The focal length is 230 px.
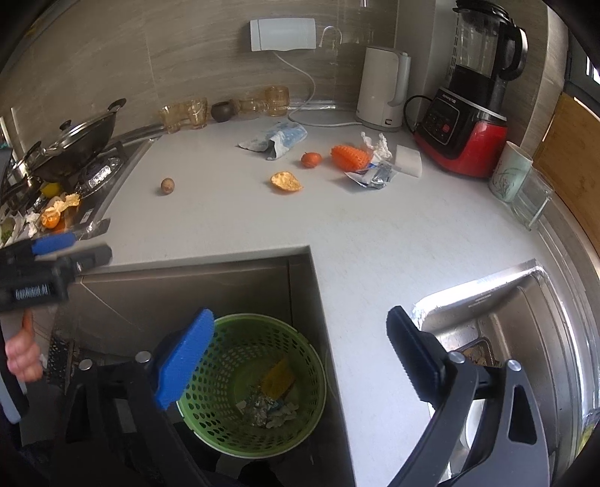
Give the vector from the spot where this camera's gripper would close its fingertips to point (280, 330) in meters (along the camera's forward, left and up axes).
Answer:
(0.279, 0.036, -0.120)

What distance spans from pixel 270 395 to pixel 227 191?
471 mm

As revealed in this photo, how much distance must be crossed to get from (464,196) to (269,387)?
61.8 centimetres

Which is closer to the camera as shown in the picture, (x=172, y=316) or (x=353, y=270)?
(x=353, y=270)

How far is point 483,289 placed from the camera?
26.0cm

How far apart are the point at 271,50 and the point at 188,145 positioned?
0.363m

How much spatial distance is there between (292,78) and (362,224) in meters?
0.577

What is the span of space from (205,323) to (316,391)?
346mm

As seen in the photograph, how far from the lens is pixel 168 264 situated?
0.298 meters

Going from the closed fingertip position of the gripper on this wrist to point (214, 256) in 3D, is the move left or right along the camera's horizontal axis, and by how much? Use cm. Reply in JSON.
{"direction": "left", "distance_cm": 11.6}

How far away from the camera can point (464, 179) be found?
1.453ft

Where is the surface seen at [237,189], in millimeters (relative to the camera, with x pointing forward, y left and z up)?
(389, 110, 101)

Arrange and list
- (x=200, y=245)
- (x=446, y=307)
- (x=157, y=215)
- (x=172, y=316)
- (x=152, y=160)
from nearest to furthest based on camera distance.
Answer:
1. (x=446, y=307)
2. (x=200, y=245)
3. (x=157, y=215)
4. (x=172, y=316)
5. (x=152, y=160)

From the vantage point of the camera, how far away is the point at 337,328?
238mm

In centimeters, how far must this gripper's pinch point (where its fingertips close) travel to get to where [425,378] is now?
7.9

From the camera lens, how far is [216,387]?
18.24 inches

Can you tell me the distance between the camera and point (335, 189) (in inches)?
15.38

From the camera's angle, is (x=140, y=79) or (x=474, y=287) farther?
(x=140, y=79)

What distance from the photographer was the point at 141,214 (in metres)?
0.356

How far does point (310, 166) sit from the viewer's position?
1.401 ft

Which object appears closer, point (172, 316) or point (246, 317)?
point (246, 317)

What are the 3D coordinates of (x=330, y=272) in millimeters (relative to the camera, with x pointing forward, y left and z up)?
(284, -39, -32)

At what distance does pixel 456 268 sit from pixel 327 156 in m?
0.338

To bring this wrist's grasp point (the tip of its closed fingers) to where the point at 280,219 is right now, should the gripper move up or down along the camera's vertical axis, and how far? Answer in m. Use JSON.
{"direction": "up", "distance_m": 0.077}

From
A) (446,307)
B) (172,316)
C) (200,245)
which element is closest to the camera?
(446,307)

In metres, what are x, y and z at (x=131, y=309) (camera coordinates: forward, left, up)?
(0.417, 0.388, -0.146)

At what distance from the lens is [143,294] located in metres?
0.368
